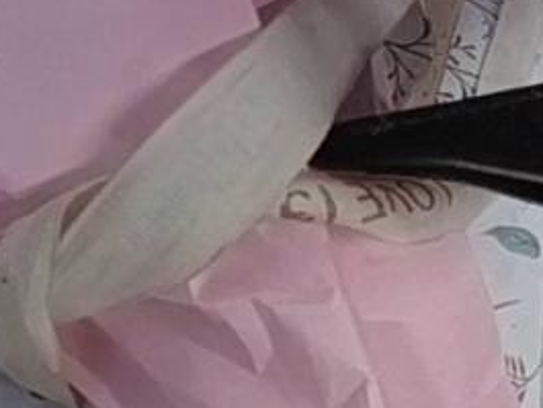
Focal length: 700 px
### Please estimate how far the surface at (355,189) lies from the surface at (318,175).
Approx. 8 millimeters

### Estimate the distance between the camera and the surface at (222,226).
Approx. 127 millimeters

### What depth would a depth sensor at the camera report for the surface at (355,189)?
Approx. 141 millimeters

### Check whether the distance from the camera to the surface at (5,286) is below 64 millimeters. (Y/N)
N

